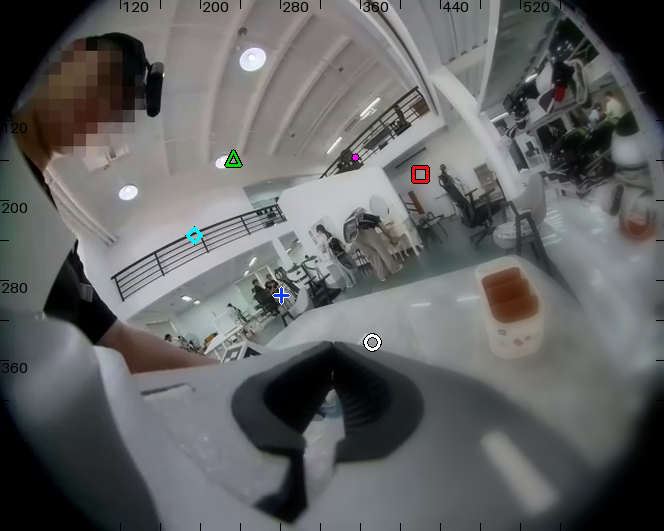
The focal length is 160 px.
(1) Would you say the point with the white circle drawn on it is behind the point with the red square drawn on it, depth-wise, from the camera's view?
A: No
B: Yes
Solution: A
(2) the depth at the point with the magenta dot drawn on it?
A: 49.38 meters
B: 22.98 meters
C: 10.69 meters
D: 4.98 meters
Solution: D
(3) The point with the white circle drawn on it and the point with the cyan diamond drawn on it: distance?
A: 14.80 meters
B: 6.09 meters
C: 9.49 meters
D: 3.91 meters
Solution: B
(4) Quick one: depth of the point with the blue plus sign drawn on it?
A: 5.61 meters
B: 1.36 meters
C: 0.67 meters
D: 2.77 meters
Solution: A
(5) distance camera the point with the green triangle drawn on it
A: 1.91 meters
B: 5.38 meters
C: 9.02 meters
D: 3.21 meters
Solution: B
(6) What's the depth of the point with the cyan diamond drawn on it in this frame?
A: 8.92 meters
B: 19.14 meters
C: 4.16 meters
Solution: C
